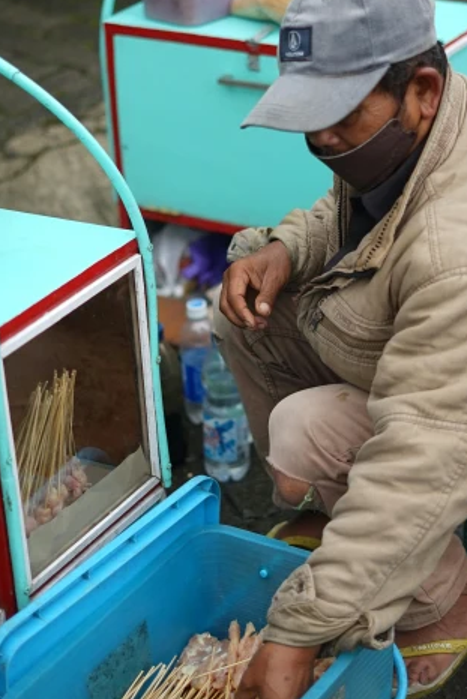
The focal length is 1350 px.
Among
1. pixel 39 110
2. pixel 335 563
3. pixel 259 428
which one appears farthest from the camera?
pixel 39 110

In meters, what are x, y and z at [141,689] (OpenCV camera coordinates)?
(-0.18, 0.65, 2.66)

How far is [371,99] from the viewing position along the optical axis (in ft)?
7.64

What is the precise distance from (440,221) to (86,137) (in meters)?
0.68

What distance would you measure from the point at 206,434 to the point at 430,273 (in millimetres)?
1367

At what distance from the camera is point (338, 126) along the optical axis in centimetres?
234

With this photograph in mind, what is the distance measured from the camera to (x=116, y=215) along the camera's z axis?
4612 mm

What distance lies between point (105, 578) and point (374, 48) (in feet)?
3.46

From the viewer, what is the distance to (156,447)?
9.10 ft

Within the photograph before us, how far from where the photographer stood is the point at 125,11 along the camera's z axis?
3929mm

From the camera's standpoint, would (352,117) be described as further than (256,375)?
No

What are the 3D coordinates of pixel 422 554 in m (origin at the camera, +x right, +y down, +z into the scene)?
(0.32, 0.34, 2.26)

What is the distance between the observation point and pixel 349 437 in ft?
8.76

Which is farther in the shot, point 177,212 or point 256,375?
point 177,212

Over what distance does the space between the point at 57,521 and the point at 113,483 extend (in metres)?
0.19

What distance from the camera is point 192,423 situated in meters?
3.81

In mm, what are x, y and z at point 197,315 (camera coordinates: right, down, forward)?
(-99, -93, 3710)

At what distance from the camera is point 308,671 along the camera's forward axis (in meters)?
2.30

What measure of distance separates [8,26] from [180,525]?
3.80m

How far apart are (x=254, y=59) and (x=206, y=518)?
145cm

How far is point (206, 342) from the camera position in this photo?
3745 millimetres

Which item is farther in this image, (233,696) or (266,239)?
(266,239)

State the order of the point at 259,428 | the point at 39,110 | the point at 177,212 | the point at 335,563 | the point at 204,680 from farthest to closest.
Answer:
the point at 39,110
the point at 177,212
the point at 259,428
the point at 204,680
the point at 335,563
